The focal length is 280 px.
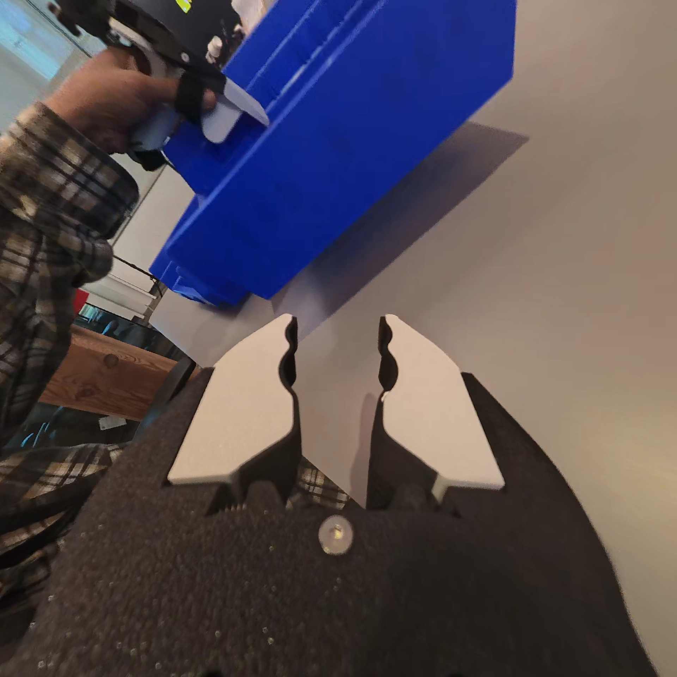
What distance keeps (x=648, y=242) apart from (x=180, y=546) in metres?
0.241

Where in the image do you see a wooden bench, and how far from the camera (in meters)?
(102, 373), 0.775 meters

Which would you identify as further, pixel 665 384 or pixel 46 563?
pixel 46 563

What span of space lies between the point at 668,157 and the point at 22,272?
50.1cm

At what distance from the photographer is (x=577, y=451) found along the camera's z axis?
5.43 inches

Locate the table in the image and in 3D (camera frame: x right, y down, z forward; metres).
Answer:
(549, 293), at (0.131, -0.028, 0.176)

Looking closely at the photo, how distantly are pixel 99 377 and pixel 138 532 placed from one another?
94.6 cm

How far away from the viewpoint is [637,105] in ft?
0.628

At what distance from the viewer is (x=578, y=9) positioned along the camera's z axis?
264mm

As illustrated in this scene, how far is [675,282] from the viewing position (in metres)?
0.142

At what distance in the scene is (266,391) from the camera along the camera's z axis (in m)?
0.083

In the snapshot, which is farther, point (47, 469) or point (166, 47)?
point (47, 469)

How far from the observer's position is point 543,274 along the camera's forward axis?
0.183 meters

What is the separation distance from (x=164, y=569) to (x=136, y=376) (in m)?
0.964

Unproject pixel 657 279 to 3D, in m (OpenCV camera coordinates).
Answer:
(0.164, -0.030, 0.146)

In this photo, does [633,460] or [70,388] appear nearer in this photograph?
[633,460]

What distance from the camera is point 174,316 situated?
0.658 m

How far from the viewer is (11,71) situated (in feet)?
11.121

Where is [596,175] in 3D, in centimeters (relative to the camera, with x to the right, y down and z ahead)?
(17.1, -10.8, 18.9)
